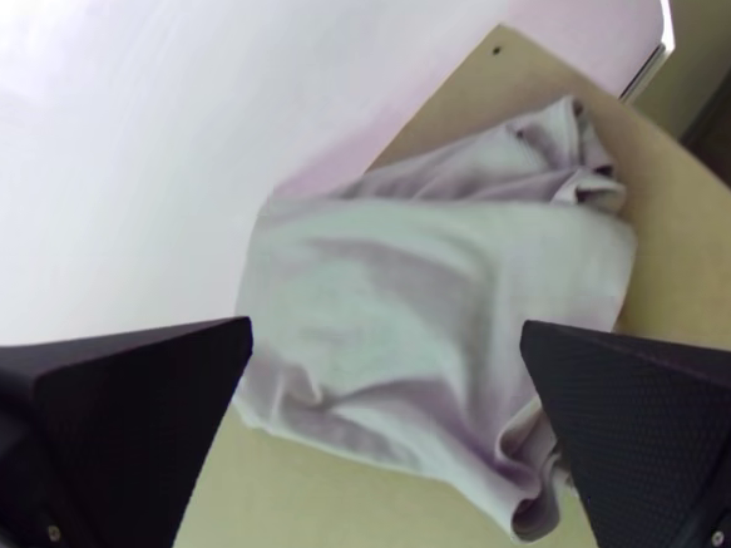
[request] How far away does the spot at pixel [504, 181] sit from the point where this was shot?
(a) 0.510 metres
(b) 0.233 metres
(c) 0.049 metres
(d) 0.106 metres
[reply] b
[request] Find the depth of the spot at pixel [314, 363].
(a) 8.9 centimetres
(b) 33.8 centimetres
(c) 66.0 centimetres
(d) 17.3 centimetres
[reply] b
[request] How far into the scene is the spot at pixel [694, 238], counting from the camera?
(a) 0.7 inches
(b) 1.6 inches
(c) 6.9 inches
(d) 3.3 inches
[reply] c
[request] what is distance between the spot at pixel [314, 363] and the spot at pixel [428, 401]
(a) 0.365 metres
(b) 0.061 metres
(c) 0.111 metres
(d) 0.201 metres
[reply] c
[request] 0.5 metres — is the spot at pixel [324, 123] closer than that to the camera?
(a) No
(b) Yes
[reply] b
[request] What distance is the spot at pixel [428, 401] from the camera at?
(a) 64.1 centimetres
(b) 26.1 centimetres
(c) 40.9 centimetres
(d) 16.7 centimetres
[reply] b
